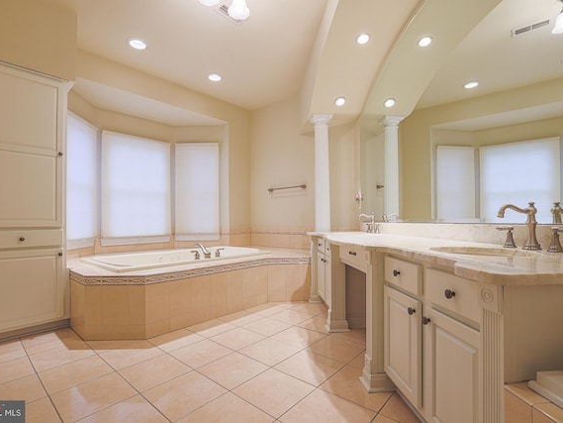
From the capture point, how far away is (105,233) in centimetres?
338

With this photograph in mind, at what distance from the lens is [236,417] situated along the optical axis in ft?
4.31

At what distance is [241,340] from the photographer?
2.16m

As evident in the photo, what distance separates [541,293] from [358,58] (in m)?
2.33

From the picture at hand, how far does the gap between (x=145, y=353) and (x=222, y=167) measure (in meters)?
2.70

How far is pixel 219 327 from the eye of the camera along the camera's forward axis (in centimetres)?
241

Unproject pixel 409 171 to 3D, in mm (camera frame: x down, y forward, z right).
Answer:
(-297, 2146, 956)

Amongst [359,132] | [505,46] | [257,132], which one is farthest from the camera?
[257,132]

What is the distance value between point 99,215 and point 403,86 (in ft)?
11.7

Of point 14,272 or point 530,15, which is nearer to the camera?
point 530,15

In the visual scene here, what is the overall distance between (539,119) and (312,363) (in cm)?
179

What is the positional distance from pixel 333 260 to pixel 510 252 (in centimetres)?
124

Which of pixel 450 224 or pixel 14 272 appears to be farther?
pixel 14 272

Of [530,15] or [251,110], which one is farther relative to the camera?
[251,110]

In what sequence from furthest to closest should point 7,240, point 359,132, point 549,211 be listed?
point 359,132, point 7,240, point 549,211

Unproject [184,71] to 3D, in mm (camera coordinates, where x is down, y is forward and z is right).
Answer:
(-1591, 3176, -1110)

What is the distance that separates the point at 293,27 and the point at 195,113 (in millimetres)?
1704

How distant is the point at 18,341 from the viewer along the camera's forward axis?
2.08 metres

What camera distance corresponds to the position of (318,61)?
2.58 m

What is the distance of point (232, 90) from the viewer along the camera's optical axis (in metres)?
3.67

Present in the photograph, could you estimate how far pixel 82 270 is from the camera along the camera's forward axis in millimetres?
2275

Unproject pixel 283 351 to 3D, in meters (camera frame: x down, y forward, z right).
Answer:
(0.99, 1.99, 0.01)

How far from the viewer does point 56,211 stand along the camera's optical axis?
227 cm
